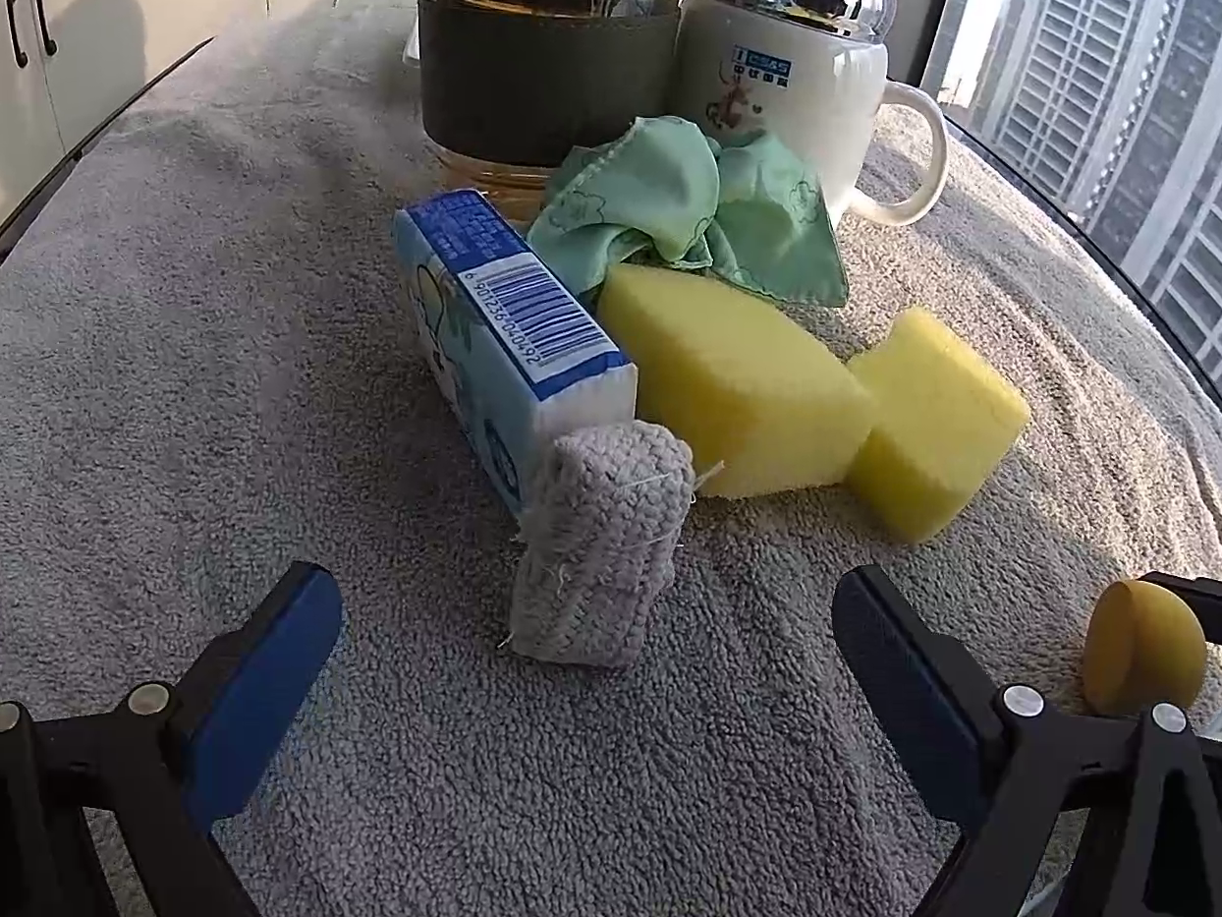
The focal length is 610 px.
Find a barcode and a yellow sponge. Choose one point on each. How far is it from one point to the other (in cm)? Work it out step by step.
Barcode: at (527, 304), depth ≈ 11.7 cm
Yellow sponge: at (745, 384), depth ≈ 12.1 cm
Offset across the image ≈ 4.7 cm
Depth offset = 12.1 - 11.7 = 0.4 cm
Total distance = sqrt(offset across the image^2 + depth offset^2) = sqrt(4.7^2 + 0.4^2) = 4.7 cm
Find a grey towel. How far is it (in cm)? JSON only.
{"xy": [188, 393], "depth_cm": 15.8}
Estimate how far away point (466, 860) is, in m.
0.090
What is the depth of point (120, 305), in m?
0.182
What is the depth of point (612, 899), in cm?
8.7
